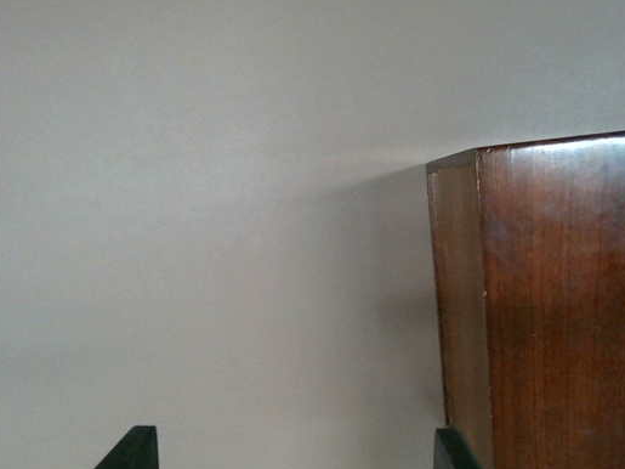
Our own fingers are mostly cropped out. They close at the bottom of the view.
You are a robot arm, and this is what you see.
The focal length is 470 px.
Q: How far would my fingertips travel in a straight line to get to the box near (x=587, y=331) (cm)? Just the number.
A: 31.1
